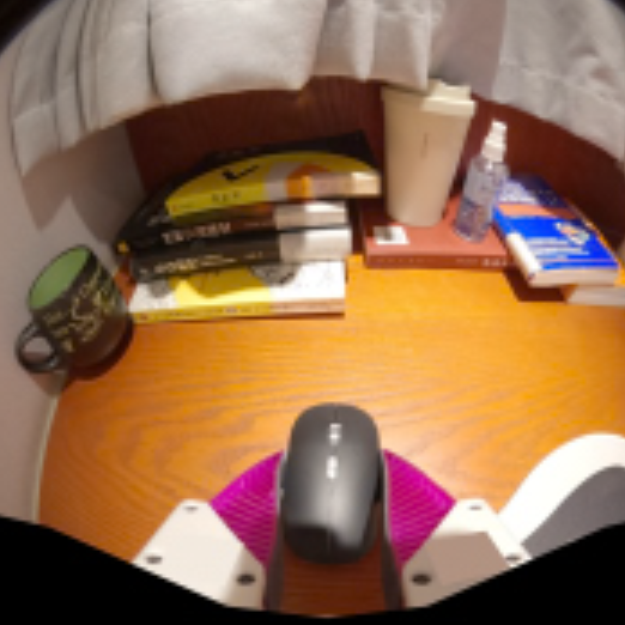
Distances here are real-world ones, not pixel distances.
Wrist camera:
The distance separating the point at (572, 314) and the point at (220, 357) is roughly 37 centimeters.
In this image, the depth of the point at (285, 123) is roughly 35 centimeters.
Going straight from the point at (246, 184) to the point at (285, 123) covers 15 centimeters.
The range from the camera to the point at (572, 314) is 26 centimeters.
